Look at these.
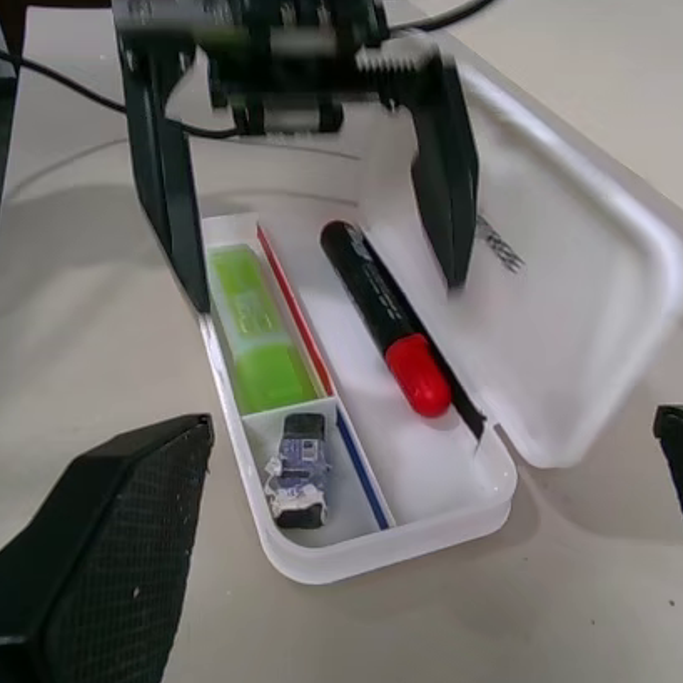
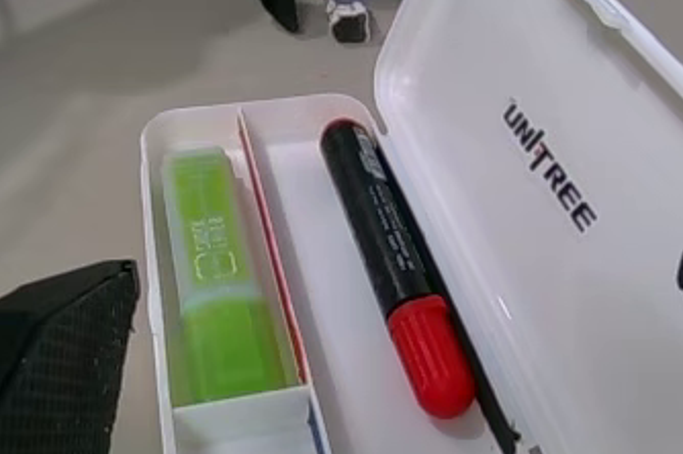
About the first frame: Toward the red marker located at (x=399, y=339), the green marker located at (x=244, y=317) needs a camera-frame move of 4.8 cm to the right, 0.6 cm down and 0.3 cm forward.
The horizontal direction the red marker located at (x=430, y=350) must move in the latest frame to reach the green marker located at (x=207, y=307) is left.
